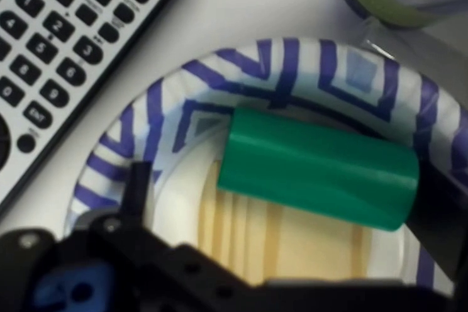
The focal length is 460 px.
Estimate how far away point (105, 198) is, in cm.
15.1
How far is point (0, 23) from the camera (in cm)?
16.5
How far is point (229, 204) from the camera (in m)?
0.18
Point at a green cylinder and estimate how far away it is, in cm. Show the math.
Location: (338, 173)
Endpoints: (225, 147), (415, 192)
Size in pixels = √((415 - 225)² + (192 - 147)²) = 195 px
Physical size ≈ 6.2 cm
Distance = focal length × physical size / size in pixels = 460 × 6.2 / 195 = 14.6 cm
